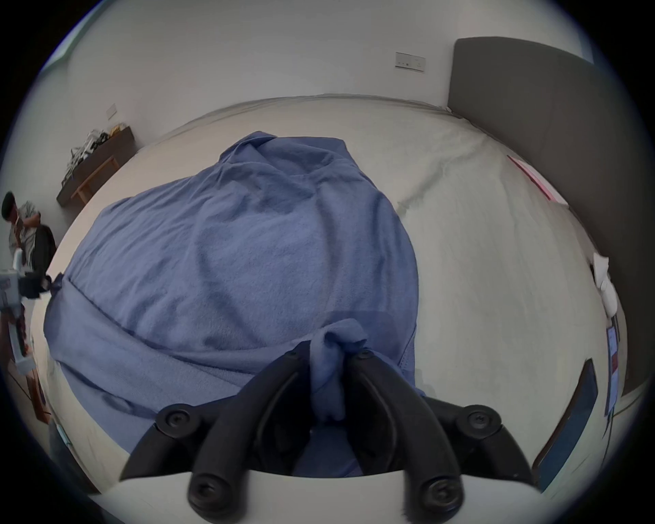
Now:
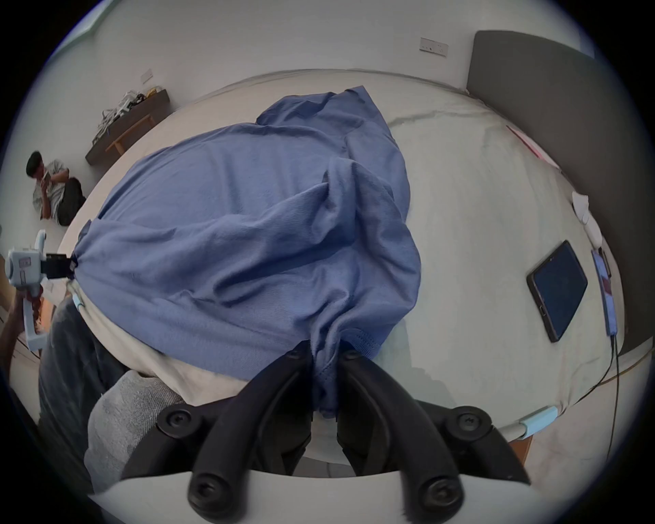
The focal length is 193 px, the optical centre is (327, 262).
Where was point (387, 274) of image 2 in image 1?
moved
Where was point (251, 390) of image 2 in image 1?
on the gripper
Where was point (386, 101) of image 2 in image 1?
[370, 151]
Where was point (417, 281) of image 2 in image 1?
moved
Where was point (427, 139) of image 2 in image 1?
[450, 257]
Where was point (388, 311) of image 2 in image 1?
moved
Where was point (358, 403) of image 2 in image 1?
on the gripper
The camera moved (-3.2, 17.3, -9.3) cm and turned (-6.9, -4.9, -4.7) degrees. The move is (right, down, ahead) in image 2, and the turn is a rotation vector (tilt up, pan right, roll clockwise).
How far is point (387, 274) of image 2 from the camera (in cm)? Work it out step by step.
Match in image 1: it moved, so can't triangulate
Depth ≈ 12.8 cm
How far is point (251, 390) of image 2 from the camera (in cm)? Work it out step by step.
Match in image 1: it moves with the camera, so can't triangulate
Depth ≈ 6.0 cm
